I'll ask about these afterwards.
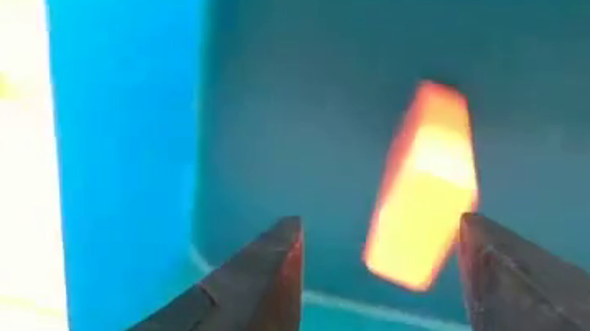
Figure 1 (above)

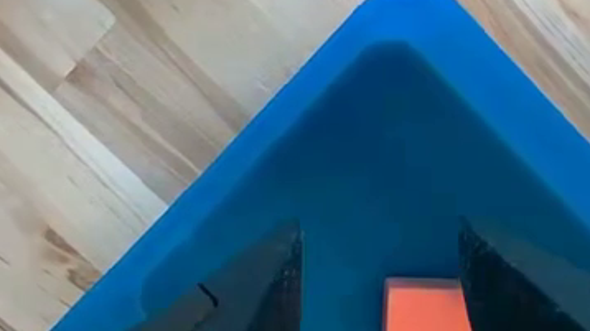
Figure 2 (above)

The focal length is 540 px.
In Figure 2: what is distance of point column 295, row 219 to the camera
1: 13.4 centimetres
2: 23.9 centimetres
2
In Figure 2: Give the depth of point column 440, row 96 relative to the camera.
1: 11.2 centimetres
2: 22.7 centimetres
2
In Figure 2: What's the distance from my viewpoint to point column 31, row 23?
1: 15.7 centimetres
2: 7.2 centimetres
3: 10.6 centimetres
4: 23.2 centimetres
4
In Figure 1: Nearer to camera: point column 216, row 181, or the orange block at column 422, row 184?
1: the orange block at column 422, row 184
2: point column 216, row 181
1
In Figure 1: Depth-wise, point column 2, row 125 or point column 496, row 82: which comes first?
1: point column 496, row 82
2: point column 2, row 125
1
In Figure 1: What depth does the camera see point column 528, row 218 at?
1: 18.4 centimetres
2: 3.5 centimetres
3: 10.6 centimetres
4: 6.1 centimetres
1
